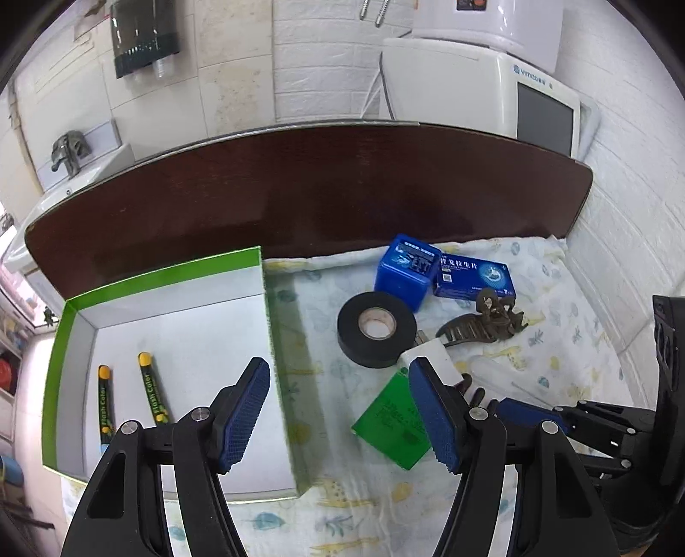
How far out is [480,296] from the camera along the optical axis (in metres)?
0.23

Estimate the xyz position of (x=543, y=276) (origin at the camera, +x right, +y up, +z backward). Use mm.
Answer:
(304, 25, -308)

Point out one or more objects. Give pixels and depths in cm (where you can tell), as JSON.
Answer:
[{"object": "screen", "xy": [492, 86]}, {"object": "tap", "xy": [69, 150]}, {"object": "small green box", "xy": [389, 423], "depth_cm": 17.7}, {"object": "dark wooden board", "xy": [299, 193], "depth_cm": 22.2}, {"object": "white charger", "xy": [433, 360]}, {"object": "blue cube box", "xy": [407, 274], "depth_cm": 23.5}]

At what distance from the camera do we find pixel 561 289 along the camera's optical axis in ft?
0.96

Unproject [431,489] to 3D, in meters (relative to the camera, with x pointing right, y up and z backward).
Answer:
(0.075, -0.162, -0.163)

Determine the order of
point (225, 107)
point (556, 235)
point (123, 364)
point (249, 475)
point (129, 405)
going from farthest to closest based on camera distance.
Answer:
1. point (225, 107)
2. point (556, 235)
3. point (123, 364)
4. point (129, 405)
5. point (249, 475)

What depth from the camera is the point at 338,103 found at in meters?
0.58

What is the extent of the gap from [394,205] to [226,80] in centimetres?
59.1

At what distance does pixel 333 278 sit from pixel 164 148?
0.67 m

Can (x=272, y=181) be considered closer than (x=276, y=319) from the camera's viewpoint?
Yes

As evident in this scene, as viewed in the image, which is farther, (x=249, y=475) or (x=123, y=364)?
(x=123, y=364)

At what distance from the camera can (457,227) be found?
0.951 ft

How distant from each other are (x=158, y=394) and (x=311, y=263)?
0.21m

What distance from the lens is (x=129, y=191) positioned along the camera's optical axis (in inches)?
6.69

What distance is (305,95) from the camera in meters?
0.55

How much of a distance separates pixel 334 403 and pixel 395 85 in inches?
23.74

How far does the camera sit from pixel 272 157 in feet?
0.62

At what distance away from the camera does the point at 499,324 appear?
205 millimetres
